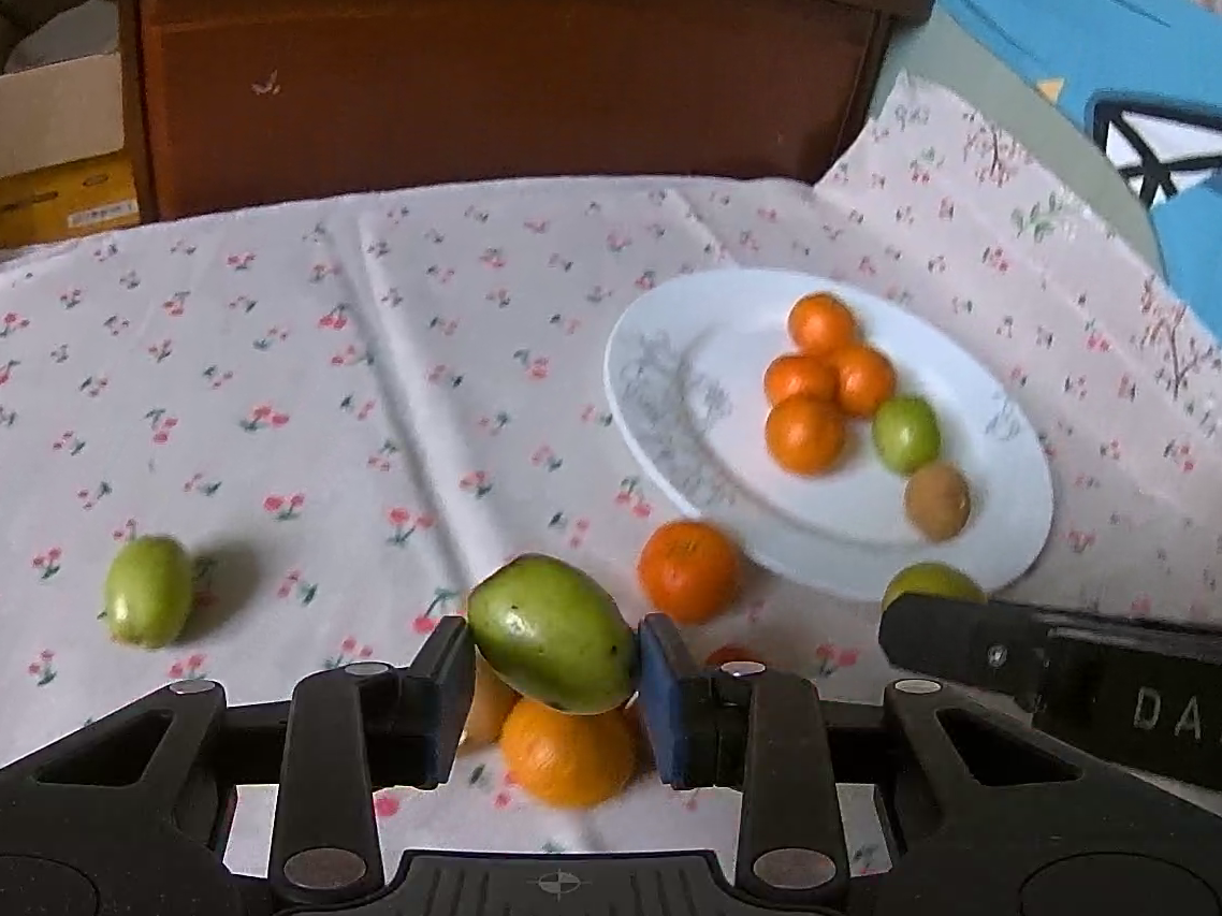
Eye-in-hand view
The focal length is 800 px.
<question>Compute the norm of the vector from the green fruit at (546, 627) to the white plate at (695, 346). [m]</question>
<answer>It's about 0.231 meters.</answer>
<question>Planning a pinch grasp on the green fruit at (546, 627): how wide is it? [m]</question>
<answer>0.033 meters or so.</answer>
